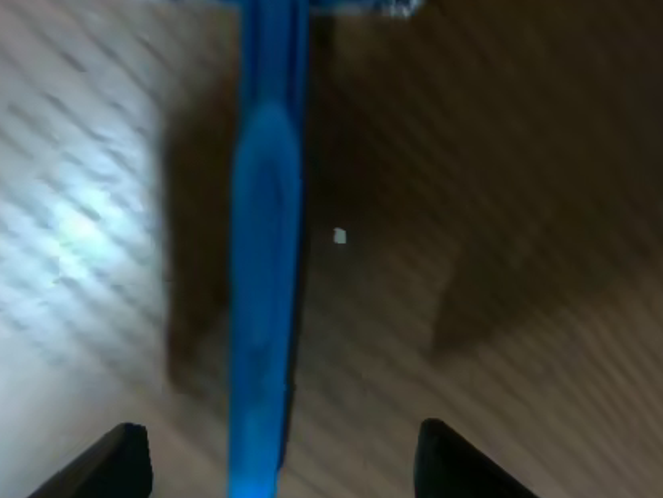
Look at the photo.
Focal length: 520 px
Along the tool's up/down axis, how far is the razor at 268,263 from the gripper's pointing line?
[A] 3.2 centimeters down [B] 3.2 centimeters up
[B]
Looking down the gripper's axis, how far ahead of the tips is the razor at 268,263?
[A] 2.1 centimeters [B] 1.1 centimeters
[B]
